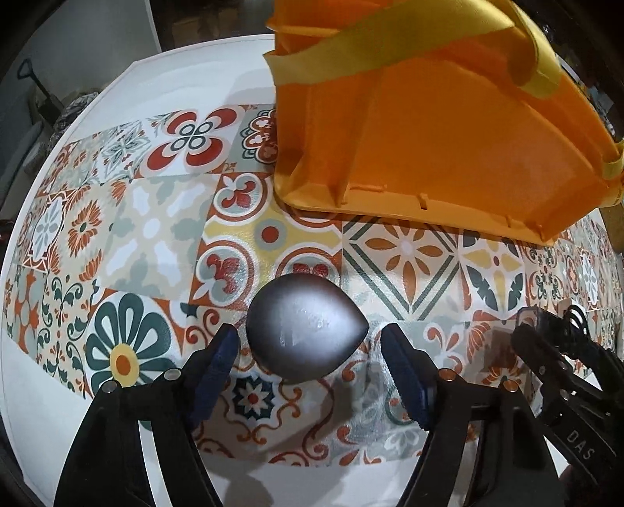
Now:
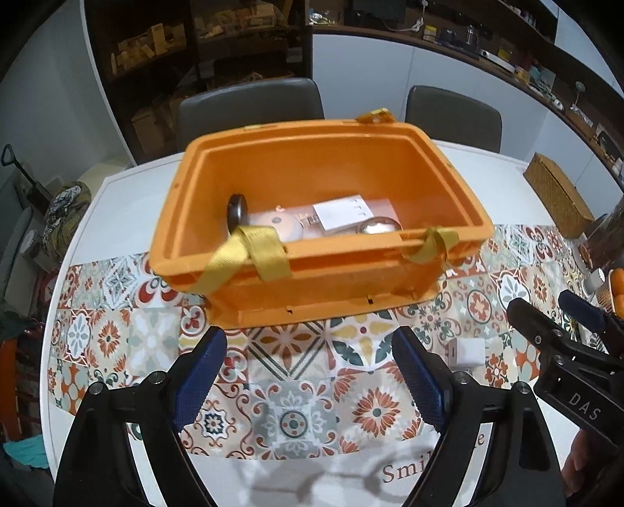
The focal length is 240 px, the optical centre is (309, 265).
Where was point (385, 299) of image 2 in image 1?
[520, 228]
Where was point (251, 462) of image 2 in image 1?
[318, 472]
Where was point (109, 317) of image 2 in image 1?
[93, 195]
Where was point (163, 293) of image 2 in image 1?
[190, 155]
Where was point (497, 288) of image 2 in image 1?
[580, 263]
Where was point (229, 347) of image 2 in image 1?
[307, 247]
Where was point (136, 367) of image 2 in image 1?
[114, 272]
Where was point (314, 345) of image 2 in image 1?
[446, 268]
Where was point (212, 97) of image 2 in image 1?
out of view
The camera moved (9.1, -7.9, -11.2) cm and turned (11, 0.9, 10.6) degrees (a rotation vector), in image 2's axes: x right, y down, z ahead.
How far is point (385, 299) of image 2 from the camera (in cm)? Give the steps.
In image 1: (520, 228)
Lens distortion: too large to triangulate
Estimated depth ~ 27.5 cm
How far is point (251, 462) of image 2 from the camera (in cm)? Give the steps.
In image 1: (318, 472)
Lens distortion: too large to triangulate
Estimated depth ~ 19.1 cm
